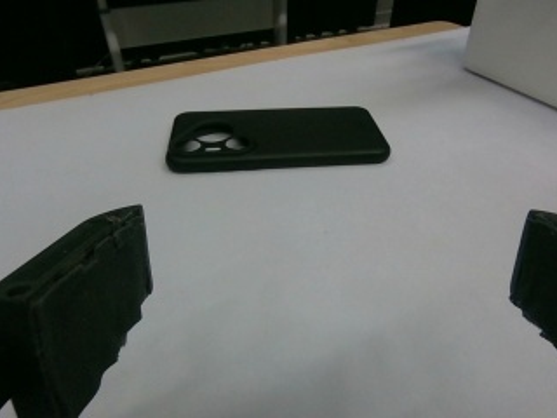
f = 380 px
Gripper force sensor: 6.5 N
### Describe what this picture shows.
A dark phone case with camera cutouts lies on a white tabletop, with two black gripper fingers at the left and right edges of the view.

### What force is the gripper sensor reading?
The gripper force sensor reads 6.5 N.

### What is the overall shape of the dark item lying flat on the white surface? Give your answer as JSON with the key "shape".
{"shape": "rounded rectangle"}

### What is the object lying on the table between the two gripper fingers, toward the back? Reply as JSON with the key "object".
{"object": "phone case"}

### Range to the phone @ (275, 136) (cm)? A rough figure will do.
Depth: 29 cm.

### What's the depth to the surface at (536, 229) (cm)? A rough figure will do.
That's 8 cm.

